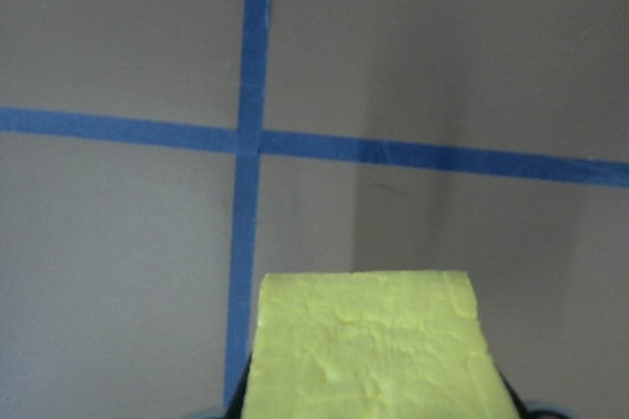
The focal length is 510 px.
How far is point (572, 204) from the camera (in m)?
0.20
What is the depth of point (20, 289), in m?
0.23
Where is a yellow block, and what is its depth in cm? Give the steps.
Location: (372, 360)
Edge pixels: (252, 360), (491, 360)
Span in the image = 491 − 252 = 239 px
True span ≈ 5.8 cm
Distance from the camera = focal length × true span / span in the image = 510 × 5.8 / 239 = 12.4 cm
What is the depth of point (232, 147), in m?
0.20
